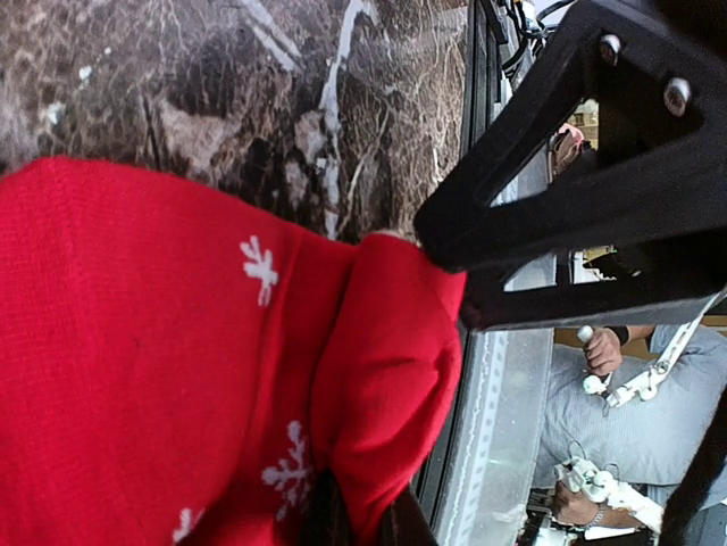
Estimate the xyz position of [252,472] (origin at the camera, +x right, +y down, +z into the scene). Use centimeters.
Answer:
(-2.0, 3.9, 6.9)

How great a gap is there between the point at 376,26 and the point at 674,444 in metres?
1.056

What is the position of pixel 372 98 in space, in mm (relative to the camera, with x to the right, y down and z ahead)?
(6, -57, 118)

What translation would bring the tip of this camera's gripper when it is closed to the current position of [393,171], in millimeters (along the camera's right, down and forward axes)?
(11, -87, 39)

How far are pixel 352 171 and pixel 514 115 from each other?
0.048m

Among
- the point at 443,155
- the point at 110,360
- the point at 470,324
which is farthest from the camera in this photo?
the point at 443,155

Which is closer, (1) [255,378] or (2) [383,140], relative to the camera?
(1) [255,378]

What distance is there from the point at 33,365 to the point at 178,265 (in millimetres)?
28

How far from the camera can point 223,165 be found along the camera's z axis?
0.234 feet

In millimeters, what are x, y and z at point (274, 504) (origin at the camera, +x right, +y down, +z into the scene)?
(-16, 47, 69)

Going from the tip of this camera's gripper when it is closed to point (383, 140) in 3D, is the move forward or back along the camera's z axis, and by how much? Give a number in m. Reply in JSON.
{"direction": "forward", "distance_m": 0.033}

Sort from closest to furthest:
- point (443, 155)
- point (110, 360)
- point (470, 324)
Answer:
point (110, 360) → point (470, 324) → point (443, 155)

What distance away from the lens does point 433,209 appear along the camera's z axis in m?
0.082

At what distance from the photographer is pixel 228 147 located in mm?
72

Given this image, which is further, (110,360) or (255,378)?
(255,378)

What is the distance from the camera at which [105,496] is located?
0.143ft

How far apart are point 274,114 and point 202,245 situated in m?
0.038

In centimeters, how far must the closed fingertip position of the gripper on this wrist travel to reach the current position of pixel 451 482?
12.4

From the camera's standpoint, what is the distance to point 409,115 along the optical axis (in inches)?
5.54

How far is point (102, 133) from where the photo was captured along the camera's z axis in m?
0.050

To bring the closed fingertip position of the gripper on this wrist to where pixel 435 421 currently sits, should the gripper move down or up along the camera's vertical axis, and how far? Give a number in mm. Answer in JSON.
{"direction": "up", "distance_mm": 20}

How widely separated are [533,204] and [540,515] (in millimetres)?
958

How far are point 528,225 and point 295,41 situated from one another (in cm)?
7.2

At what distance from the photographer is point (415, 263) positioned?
3.24 inches

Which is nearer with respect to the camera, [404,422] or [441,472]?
[404,422]

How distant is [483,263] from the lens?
74 millimetres

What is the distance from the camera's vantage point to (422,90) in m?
0.152
